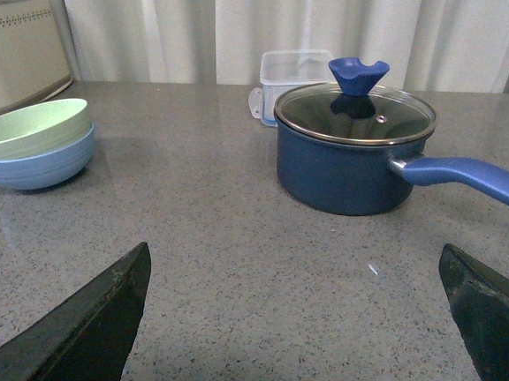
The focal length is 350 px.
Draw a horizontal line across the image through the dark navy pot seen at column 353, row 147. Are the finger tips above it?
nope
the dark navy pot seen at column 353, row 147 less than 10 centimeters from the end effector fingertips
nope
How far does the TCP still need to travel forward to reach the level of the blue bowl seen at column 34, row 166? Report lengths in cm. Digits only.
23.7
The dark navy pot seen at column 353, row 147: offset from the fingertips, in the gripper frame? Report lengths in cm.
right by 7.5, then down by 6.6, then forward by 20.4
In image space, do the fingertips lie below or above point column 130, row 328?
above
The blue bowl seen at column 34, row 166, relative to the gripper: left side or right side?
left
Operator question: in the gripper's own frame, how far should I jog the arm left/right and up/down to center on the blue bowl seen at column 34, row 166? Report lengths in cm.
left by 24.0, then down by 10.3
